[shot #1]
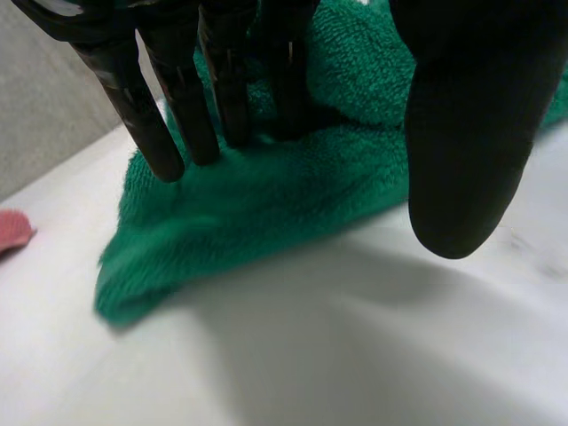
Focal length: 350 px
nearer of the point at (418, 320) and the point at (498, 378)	The point at (498, 378)
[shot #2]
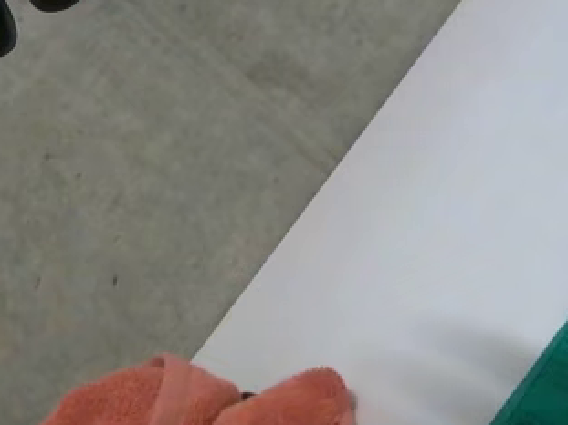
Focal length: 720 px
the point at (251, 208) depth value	0.67 meters
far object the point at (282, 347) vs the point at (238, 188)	The point at (238, 188)
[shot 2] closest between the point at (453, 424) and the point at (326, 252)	The point at (453, 424)
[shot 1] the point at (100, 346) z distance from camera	0.17 meters
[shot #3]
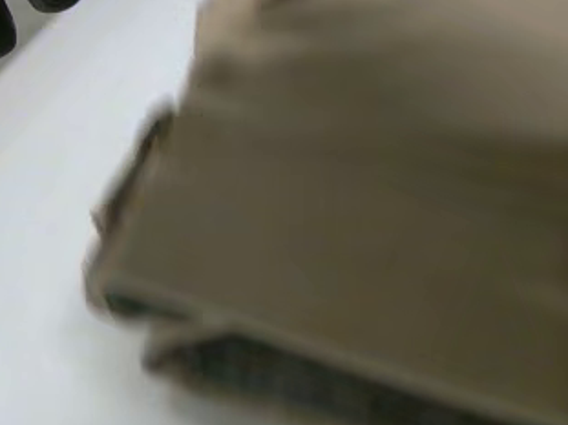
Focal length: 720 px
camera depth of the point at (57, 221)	0.33 meters
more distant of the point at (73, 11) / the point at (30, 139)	The point at (73, 11)
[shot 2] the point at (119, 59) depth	0.62 meters
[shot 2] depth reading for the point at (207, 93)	0.65 meters
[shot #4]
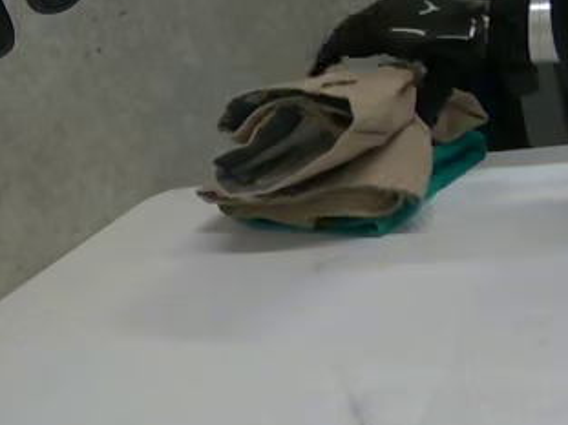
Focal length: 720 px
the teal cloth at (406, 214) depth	0.66 meters
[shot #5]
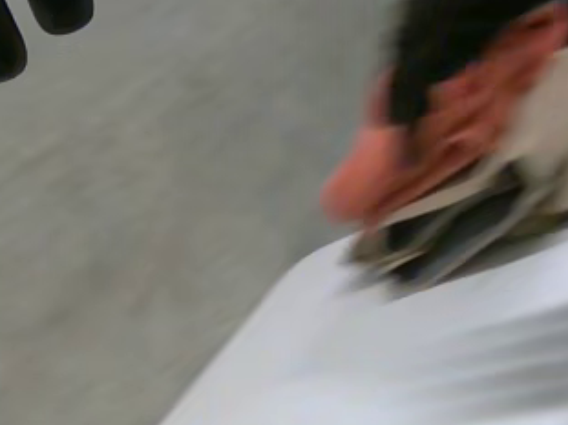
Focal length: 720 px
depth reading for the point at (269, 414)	0.58 meters
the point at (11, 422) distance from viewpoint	0.66 meters
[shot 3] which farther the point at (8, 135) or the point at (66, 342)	The point at (8, 135)
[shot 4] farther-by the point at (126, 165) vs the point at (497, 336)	0.52 meters
